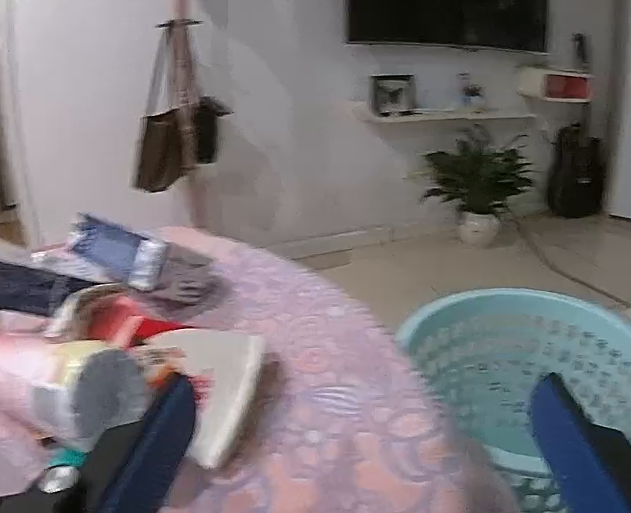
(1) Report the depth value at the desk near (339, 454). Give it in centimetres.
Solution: 23.0
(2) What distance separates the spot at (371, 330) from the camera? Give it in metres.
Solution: 0.323
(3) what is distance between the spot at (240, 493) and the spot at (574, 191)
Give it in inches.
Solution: 104.9
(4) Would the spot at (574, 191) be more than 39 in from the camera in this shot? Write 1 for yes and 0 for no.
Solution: 1
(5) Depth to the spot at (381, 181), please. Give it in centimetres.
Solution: 212.3
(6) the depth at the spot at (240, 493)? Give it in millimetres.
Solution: 209
